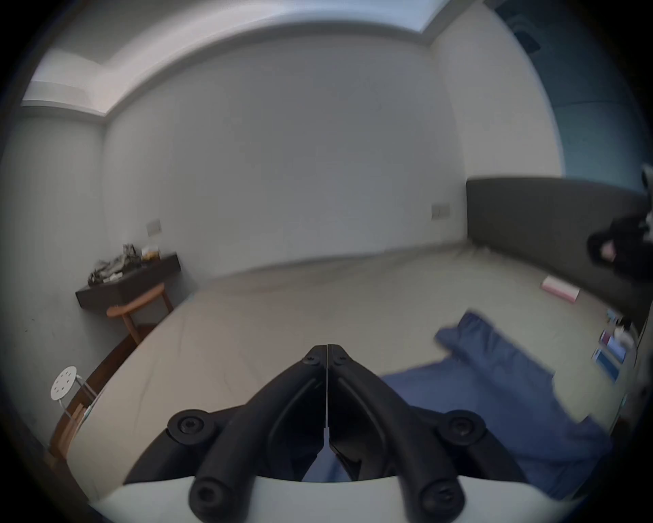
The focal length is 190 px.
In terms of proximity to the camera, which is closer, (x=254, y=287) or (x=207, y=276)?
(x=254, y=287)

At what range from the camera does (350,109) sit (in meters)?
1.013

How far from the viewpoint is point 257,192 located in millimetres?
1134

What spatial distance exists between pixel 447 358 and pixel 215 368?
2.089 ft

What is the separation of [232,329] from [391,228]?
1117 millimetres

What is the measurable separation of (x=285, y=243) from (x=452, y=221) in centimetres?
125.7

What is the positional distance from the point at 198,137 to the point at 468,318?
176.4cm

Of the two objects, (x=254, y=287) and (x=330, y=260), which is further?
(x=330, y=260)

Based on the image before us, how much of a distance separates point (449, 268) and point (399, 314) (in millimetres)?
499

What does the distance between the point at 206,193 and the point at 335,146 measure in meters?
0.914

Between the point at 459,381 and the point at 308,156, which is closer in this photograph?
the point at 459,381

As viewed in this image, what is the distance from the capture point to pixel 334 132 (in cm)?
105.8

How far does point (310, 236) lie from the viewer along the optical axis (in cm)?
123.5

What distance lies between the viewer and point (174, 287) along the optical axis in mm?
1273

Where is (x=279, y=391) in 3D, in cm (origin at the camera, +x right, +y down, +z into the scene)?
(-1.9, 5.2, 6.6)

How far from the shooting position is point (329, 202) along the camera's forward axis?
1183 millimetres

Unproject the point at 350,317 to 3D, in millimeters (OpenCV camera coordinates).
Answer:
(82, 189, 647)

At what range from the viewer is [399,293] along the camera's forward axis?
0.747m

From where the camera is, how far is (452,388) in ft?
0.987

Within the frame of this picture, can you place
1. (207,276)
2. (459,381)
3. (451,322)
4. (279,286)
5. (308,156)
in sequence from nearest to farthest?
(459,381) → (451,322) → (279,286) → (308,156) → (207,276)

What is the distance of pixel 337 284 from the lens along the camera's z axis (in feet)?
3.009

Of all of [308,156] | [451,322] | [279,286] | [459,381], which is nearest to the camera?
[459,381]

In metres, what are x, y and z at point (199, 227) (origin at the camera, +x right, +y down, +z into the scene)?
(-0.895, -0.247, 1.162)
